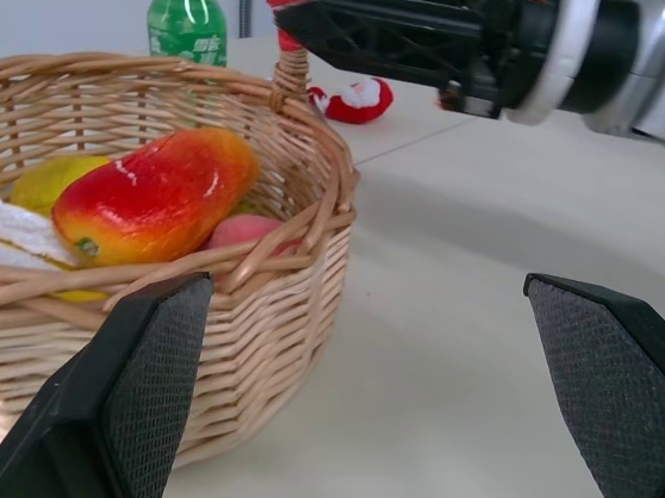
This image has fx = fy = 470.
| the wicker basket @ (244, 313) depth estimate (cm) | 15 |
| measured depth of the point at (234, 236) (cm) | 20 |
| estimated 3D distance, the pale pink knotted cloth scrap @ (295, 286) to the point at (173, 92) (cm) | not visible |
